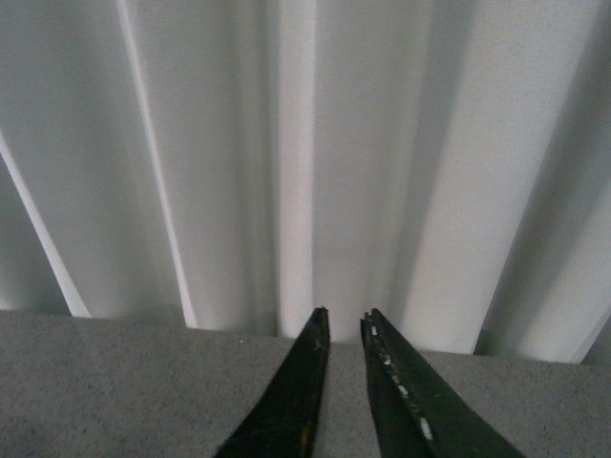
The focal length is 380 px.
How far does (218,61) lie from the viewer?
349 mm

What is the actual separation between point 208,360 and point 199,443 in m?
0.107

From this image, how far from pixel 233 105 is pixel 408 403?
0.359m

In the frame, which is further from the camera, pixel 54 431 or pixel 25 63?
pixel 54 431

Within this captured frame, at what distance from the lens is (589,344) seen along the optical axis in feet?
1.448

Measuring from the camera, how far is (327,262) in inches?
16.59

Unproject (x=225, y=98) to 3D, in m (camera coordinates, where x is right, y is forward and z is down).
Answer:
(-0.078, 0.369, -0.132)

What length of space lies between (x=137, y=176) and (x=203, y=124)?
13.1 centimetres

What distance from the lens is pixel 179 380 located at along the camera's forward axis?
0.450 metres

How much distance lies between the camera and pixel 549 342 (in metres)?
0.460

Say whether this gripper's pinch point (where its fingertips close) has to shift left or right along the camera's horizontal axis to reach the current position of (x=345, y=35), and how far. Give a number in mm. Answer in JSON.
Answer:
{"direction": "right", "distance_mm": 23}

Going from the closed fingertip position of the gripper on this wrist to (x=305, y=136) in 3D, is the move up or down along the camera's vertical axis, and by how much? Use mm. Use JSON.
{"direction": "up", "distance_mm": 110}

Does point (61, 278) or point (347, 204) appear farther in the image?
point (61, 278)

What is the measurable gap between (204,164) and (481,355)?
16.26 inches

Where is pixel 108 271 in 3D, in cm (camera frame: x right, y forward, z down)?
(-25.8, 49.3, 4.9)

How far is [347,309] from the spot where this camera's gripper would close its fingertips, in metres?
0.378

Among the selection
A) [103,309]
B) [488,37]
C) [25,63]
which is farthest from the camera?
[103,309]

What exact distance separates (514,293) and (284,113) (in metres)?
0.352

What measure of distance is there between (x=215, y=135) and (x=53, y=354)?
14.04 inches

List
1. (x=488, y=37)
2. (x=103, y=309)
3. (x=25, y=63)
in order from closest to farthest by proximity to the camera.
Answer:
(x=488, y=37), (x=25, y=63), (x=103, y=309)

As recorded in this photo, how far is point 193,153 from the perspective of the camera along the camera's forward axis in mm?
383

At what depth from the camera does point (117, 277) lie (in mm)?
505

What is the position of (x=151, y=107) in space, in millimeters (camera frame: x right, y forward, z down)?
(-142, 346, -116)

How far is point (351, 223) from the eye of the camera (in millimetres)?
401

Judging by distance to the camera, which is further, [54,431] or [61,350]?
[61,350]

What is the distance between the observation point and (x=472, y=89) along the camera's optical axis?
0.314 meters

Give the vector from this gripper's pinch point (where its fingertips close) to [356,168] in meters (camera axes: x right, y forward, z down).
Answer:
(0.041, 0.267, -0.086)
